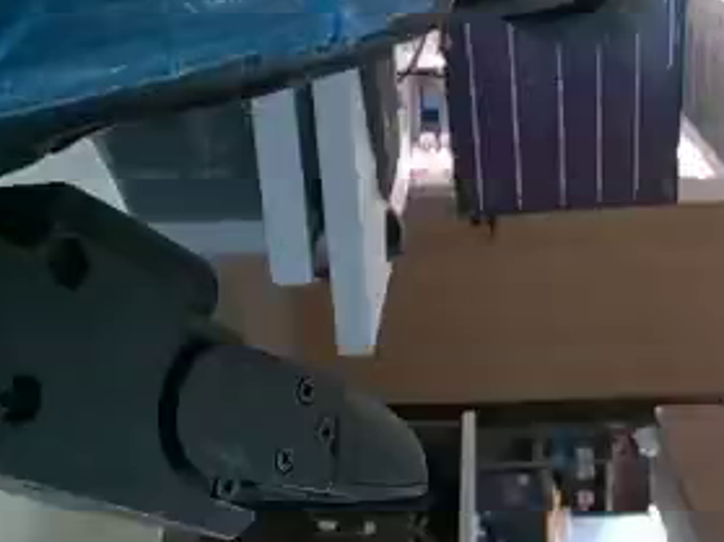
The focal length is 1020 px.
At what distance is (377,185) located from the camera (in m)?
1.68

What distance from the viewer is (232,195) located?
176.4 centimetres

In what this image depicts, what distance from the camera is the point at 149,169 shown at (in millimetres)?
1771

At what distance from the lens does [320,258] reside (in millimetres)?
1602
